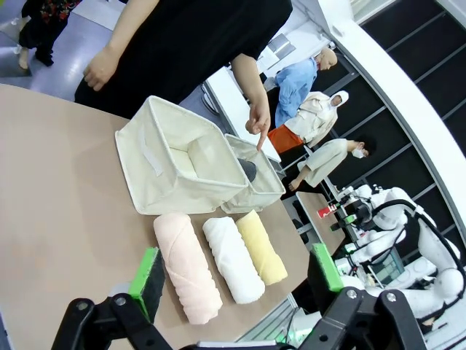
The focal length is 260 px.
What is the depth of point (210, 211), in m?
0.70
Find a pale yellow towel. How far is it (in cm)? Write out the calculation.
Location: (269, 265)
Opposite edges: (244, 216), (277, 282)
Size in pixels = √((277 − 244)² + (282 − 216)²) = 74 px
Real size ≈ 20.6 cm
Distance from the camera = focal length × real size ÷ size in pixels = 260 × 20.6 ÷ 74 = 72.4 cm
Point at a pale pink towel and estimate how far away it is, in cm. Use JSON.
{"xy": [186, 265], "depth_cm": 45.1}
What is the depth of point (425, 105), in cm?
318.1
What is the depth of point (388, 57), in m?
3.40
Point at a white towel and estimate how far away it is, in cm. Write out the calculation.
Location: (234, 262)
Opposite edges: (213, 218), (253, 301)
Size in pixels = √((253 − 213)² + (301 − 218)²) = 92 px
Real size ≈ 21.4 cm
Distance from the camera = focal length × real size ÷ size in pixels = 260 × 21.4 ÷ 92 = 60.5 cm
